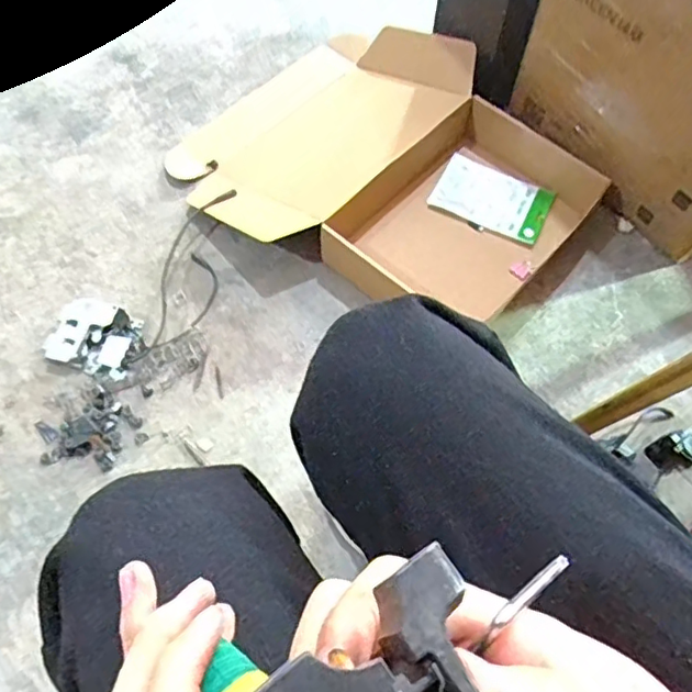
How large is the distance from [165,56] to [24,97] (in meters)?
0.25

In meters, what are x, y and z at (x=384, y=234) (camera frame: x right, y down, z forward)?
(0.060, -0.173, 1.009)

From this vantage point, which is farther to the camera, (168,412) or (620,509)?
(168,412)

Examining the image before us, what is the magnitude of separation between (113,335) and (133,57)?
0.58 meters

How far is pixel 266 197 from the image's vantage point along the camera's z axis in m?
1.00

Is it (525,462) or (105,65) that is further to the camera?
(105,65)

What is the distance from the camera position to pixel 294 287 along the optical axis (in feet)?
3.17

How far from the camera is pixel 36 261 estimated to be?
966 mm

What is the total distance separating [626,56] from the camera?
33.79 inches

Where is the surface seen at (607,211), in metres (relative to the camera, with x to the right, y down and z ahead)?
(0.418, -0.215, 1.039)

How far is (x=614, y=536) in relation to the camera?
0.32 m

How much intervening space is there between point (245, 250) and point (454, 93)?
41.3 cm

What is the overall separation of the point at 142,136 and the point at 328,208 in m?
0.38

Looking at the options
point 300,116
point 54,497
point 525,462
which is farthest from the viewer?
point 300,116

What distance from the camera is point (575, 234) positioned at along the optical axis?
1078 millimetres

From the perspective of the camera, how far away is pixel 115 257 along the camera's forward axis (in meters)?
0.98

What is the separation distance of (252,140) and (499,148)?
413 millimetres

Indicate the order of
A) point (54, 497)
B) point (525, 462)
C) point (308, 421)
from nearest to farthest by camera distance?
1. point (525, 462)
2. point (308, 421)
3. point (54, 497)

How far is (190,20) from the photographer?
1218mm

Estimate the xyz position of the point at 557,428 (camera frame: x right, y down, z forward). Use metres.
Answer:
(0.110, 0.043, 0.338)

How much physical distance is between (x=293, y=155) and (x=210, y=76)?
0.24m

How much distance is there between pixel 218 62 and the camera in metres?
1.17

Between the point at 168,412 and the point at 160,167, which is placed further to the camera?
the point at 160,167
